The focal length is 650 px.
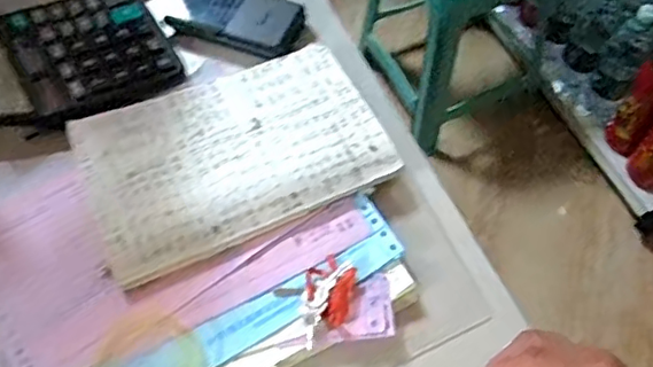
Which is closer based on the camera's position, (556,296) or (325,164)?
(325,164)

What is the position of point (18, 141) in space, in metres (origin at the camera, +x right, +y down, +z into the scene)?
(-0.222, -0.032, 0.501)

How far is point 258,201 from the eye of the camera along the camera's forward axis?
0.447 meters

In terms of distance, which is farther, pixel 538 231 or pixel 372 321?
pixel 538 231

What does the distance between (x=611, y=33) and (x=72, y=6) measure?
1032mm

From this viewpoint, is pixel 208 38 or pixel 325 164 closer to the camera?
pixel 325 164

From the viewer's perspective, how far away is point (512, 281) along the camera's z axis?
4.296 ft

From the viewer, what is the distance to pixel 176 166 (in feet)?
1.521

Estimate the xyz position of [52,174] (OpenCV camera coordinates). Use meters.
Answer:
(-0.185, -0.007, 0.467)

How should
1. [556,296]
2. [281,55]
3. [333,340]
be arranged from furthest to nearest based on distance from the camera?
[556,296] → [281,55] → [333,340]

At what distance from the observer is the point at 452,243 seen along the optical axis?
0.460 metres

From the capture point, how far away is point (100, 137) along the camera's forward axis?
478 millimetres

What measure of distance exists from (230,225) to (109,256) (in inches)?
2.96

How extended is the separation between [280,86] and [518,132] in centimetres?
99.7

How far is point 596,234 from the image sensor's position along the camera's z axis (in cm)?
131.9

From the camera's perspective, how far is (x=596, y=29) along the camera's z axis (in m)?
1.244

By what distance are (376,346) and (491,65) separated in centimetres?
121.9

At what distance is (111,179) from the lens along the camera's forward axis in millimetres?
460

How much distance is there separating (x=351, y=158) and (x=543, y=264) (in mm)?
981

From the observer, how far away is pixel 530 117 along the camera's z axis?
4.572 ft

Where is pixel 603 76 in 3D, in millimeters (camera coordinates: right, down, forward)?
(579, -224, 1288)

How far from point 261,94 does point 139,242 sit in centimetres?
14.4

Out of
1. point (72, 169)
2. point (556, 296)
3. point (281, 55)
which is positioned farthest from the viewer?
point (556, 296)
